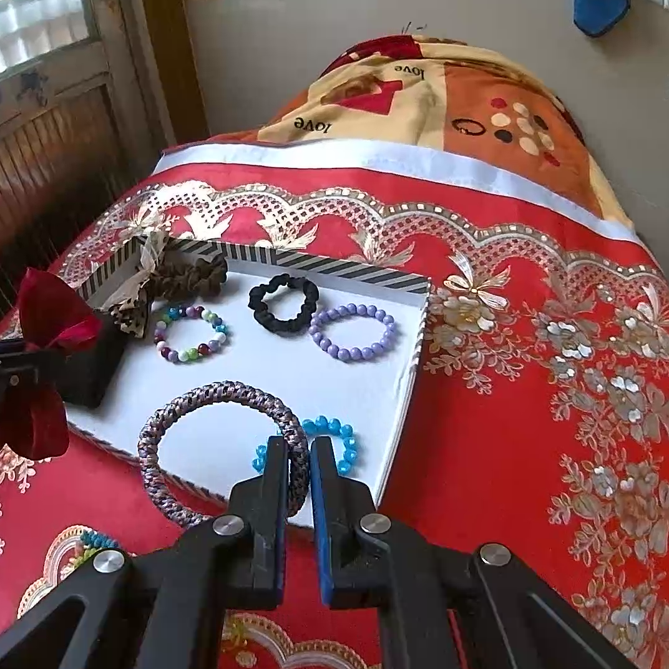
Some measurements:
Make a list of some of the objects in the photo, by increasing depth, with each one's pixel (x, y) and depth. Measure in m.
- blue bead bracelet: [321, 425]; 0.260 m
- white box: [211, 449]; 0.264 m
- purple bead bracelet: [322, 317]; 0.329 m
- black scrunchie: [261, 313]; 0.335 m
- colorful bead bracelet: [171, 314]; 0.351 m
- brown scrunchie: [205, 279]; 0.360 m
- orange patterned blanket: [462, 98]; 0.463 m

